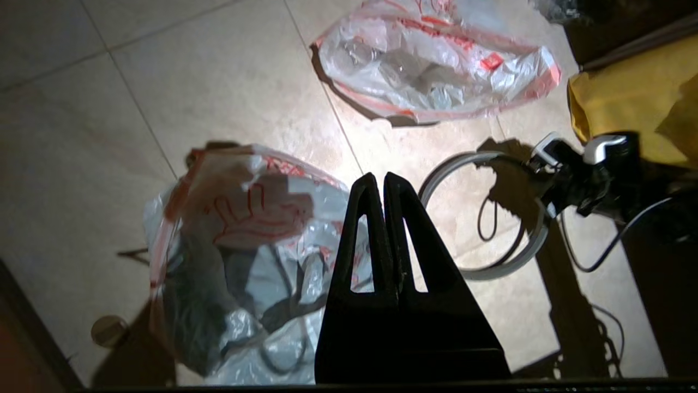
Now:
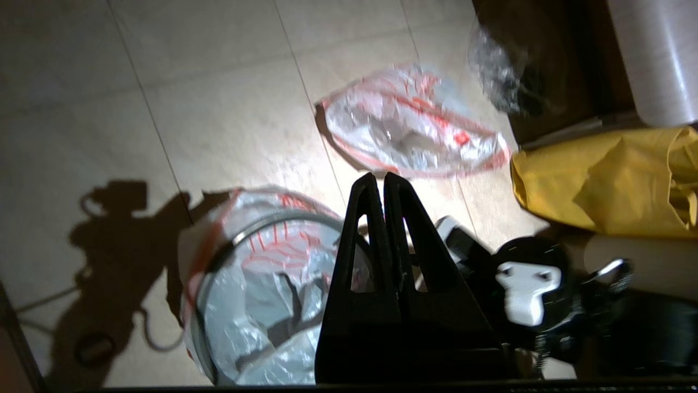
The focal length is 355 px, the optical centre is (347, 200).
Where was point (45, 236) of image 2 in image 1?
[42, 224]
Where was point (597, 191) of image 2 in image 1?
[692, 115]
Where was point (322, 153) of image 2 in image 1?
[324, 103]
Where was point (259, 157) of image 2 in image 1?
[251, 116]
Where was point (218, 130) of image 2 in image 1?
[201, 90]
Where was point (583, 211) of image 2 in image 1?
[671, 143]
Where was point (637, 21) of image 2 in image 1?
out of view
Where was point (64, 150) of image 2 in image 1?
[42, 132]
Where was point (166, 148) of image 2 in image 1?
[147, 118]
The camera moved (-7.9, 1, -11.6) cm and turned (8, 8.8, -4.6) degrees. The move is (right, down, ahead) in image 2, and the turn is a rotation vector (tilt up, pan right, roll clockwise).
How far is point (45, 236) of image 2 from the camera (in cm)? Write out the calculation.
Same point in image 1: (42, 224)
Lens distortion: small
Without the rotation = (42, 224) rotated by (-8, -8.8, 4.6) degrees = (-78, 251)
Disparity in x = -78 − 45 = -123 px
Pixels from centre = -78 − 347 = -425 px
Depth = (focal length × move right − pixels from centre × move ahead) ÷ disparity = (355 × (-7.9) − (-425) × (-11.6)) ÷ (-123) = (-2804.5 − 4930) ÷ (-123) = -7734.5 ÷ (-123) = 62.9 cm
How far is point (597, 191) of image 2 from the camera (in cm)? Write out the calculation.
Same point in image 1: (692, 115)
Lens distortion: small
Without the rotation = (692, 115) rotated by (-8, -8.8, 4.6) degrees = (598, 195)
Disparity in y = 195 − 191 = 4 px, too small to triangulate
Depth ≈ 78.6 cm
